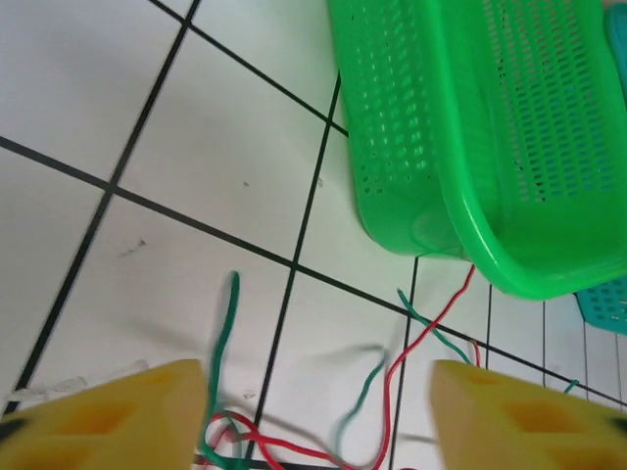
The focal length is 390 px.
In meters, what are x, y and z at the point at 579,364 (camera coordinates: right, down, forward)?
(0.292, 0.139, 0.418)

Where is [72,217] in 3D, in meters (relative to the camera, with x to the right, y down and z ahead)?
(-0.097, -0.008, 0.156)

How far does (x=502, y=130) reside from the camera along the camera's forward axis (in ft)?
1.207

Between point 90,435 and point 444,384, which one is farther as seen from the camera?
point 444,384

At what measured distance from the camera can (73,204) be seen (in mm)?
157

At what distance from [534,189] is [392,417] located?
0.244m

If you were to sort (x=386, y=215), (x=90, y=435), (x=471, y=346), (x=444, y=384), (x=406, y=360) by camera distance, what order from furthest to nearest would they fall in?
(x=471, y=346) → (x=406, y=360) → (x=386, y=215) → (x=444, y=384) → (x=90, y=435)

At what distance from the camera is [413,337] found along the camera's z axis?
10.49 inches

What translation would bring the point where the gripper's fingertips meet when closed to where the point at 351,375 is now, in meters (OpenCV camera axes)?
(0.022, 0.047, 0.134)

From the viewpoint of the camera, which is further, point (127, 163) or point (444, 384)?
point (127, 163)

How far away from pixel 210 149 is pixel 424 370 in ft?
0.660

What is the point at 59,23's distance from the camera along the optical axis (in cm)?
16.5

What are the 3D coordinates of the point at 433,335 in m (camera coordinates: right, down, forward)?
(0.088, 0.071, 0.279)

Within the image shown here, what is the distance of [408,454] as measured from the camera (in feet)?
0.802

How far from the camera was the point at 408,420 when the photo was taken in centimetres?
25.0

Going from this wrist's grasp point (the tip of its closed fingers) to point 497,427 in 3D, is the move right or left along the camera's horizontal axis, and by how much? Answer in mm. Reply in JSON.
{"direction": "right", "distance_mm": 29}

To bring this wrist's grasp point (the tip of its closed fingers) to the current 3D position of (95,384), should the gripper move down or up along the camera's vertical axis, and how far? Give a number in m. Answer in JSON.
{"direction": "down", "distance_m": 0.024}

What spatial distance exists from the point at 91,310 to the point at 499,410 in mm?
150

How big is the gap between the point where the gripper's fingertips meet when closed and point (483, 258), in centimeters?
10.1

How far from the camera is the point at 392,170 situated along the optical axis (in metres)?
0.208

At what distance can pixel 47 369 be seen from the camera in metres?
0.143

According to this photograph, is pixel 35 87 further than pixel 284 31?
No

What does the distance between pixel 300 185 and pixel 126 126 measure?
0.096 metres

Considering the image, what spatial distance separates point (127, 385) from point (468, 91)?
380mm

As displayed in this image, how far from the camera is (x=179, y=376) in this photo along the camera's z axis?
8.1 cm

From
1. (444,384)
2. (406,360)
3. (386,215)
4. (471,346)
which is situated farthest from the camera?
(471,346)

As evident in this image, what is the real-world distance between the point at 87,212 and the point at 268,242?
87mm
